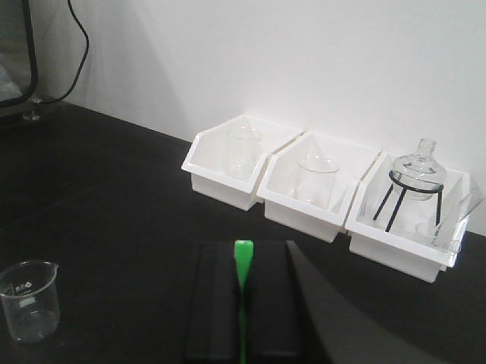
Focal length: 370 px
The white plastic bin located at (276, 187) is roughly 15.2 centimetres across.
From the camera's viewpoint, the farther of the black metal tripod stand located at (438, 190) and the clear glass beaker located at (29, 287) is the black metal tripod stand.
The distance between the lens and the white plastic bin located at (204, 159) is 74.4 centimetres.
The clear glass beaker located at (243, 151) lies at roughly 83.0 centimetres from the camera.
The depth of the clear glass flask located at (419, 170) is 57.2 centimetres.
